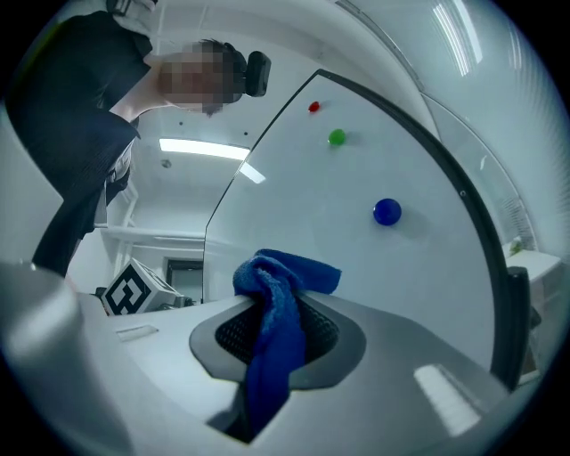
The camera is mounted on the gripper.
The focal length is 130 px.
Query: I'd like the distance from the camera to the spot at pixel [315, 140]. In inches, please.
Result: 9.2 in
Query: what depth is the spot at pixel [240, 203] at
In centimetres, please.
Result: 46.9 cm
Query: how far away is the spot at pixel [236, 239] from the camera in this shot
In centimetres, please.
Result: 44.0 cm
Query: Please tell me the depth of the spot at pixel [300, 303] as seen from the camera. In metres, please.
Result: 0.083 m
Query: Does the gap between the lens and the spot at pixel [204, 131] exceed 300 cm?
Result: No
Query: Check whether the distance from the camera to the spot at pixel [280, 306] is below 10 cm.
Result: Yes
